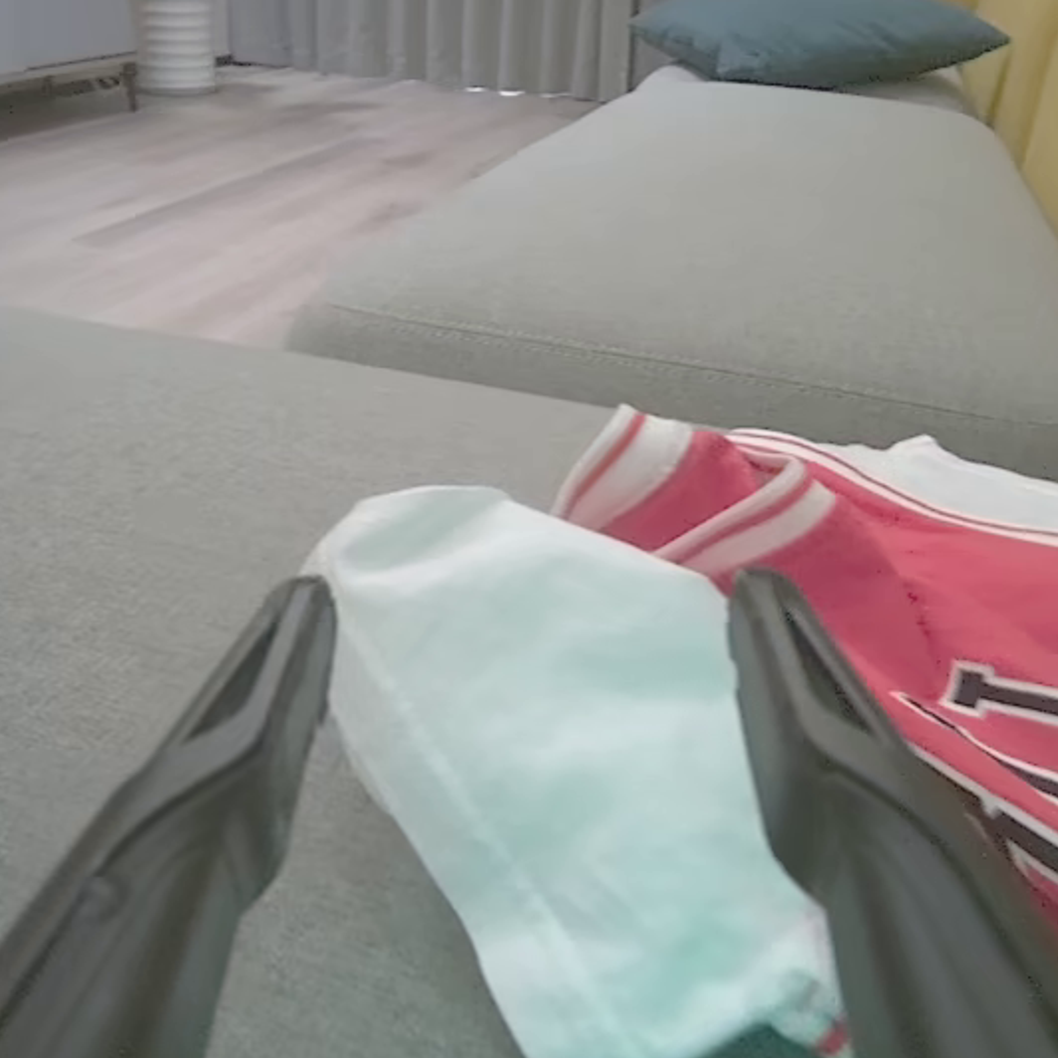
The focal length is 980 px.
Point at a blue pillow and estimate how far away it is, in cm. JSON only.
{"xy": [830, 32], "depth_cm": 149.1}
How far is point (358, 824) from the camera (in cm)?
21.1
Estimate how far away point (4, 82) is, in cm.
249.9
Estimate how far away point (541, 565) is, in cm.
19.2
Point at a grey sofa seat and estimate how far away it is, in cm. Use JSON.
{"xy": [760, 255], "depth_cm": 66.0}
